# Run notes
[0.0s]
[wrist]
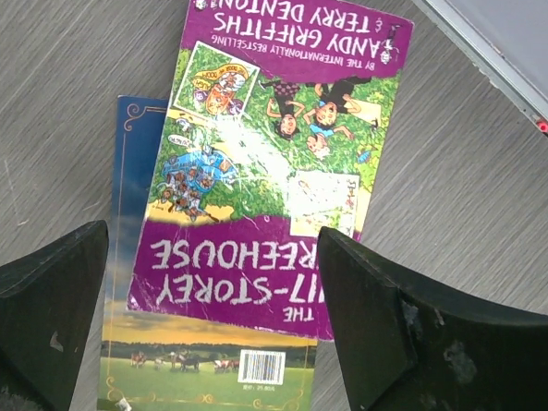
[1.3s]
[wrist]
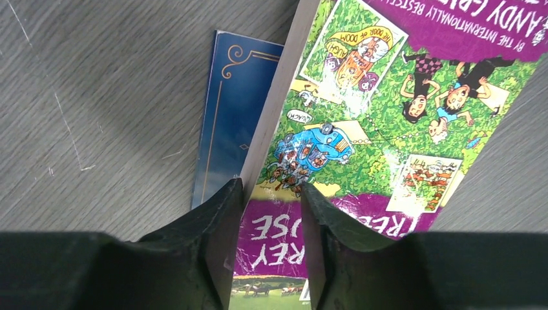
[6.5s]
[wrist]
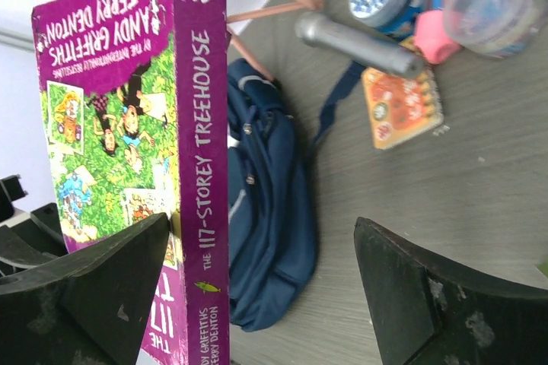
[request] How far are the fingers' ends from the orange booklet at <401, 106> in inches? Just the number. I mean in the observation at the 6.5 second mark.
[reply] 11.0
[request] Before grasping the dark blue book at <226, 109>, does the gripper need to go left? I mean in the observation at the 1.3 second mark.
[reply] Yep.
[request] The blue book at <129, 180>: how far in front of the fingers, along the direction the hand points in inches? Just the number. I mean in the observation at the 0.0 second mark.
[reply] 3.4
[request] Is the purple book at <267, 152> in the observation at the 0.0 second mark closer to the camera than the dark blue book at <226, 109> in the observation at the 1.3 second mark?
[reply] Nope.
